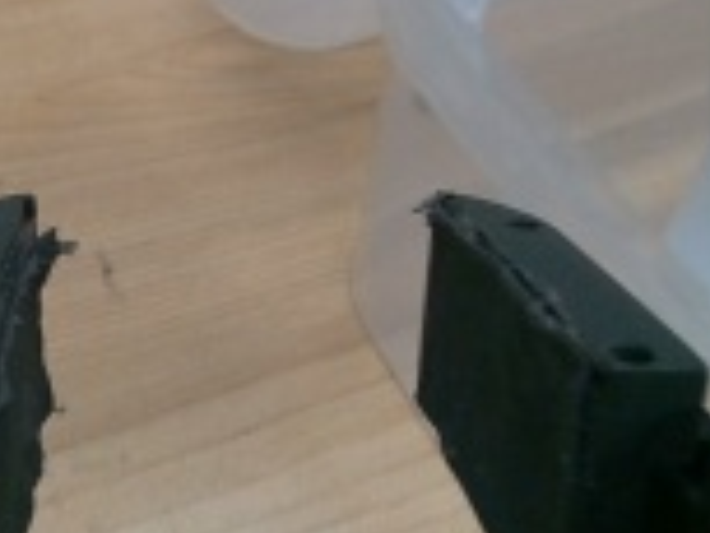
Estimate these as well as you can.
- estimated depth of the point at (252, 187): 0.267 metres
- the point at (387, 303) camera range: 0.233 metres
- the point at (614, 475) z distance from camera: 0.081 metres
